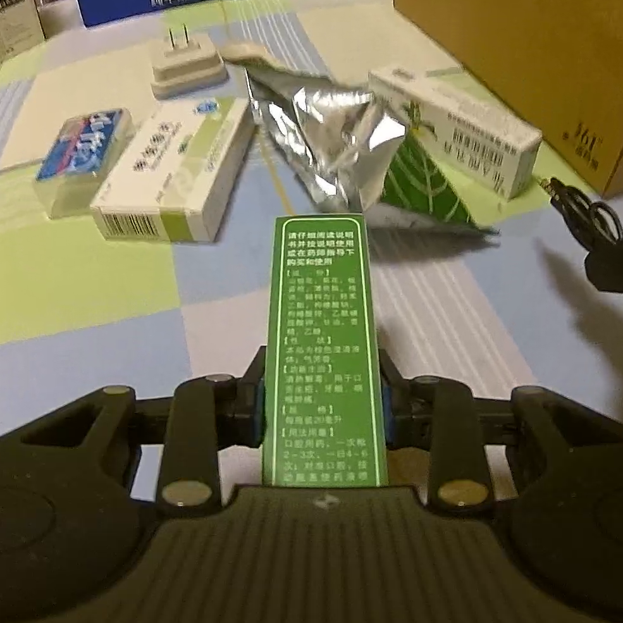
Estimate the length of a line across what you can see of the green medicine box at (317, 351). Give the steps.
Physical size: about 3.0 cm
Endpoints: (265, 352), (377, 350)
Size in the image = sqrt((377 - 265)^2 + (352 - 350)^2) = 112 px
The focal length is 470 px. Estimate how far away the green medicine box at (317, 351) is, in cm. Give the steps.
Depth = focal length * physical size / size in the image = 470 * 3.0 / 112 = 12.6 cm
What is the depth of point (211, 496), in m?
0.060
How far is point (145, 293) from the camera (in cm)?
23.0
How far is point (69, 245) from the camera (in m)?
0.254
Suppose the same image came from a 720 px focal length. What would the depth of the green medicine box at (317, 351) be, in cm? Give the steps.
Depth = focal length * physical size / size in the image = 720 * 3.0 / 112 = 19.3 cm
